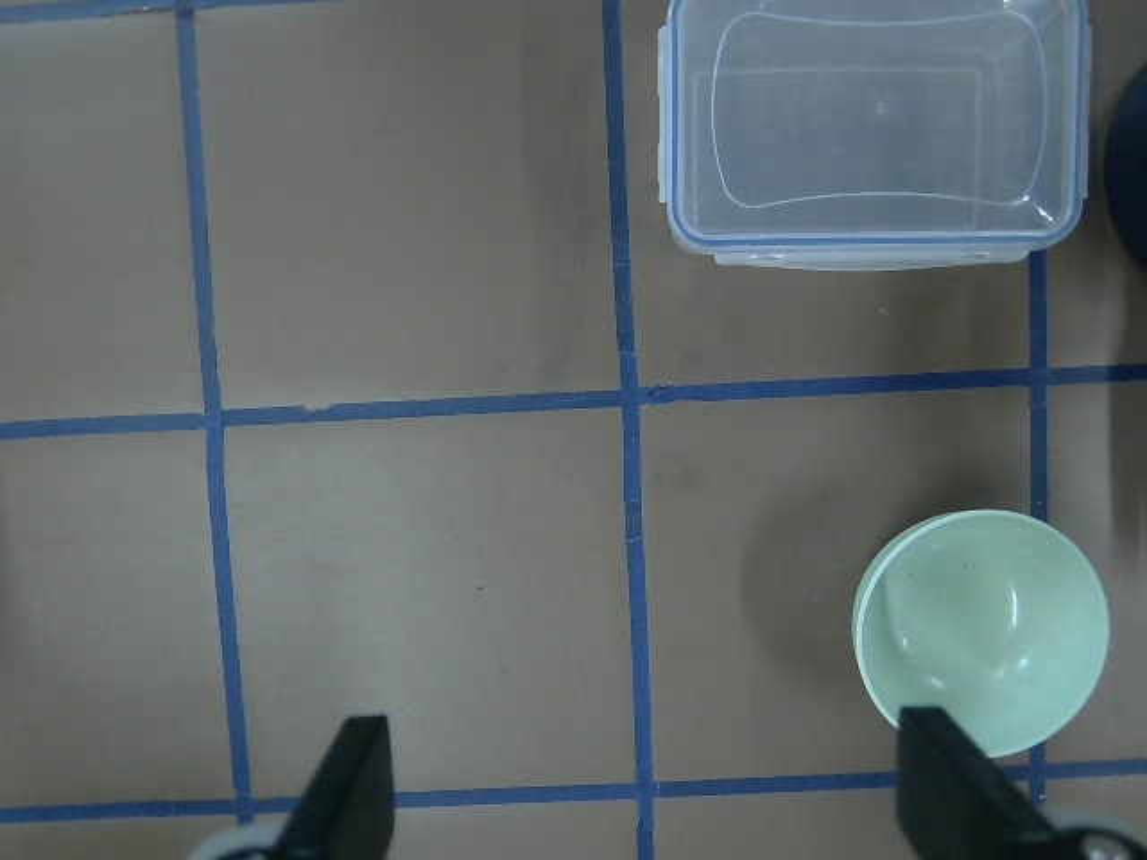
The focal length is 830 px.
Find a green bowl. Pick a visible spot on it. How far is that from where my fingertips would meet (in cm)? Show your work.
Where the fingertips would meet: at (639, 732), depth ≈ 16.0 cm
Green bowl: at (981, 622), depth ≈ 48.7 cm
Ahead = object depth − fingertip depth = 48.7 − 16.0 = 32.7 cm
Right of the fingertips ≈ 22.6 cm
Down from the fingertips ≈ 5.4 cm
Distance = √(ahead² + right² + down²) = √(32.7² + 22.6² + 5.4²) = 40.1 cm
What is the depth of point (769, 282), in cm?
47.6
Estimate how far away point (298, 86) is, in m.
0.470
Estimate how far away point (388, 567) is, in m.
0.491
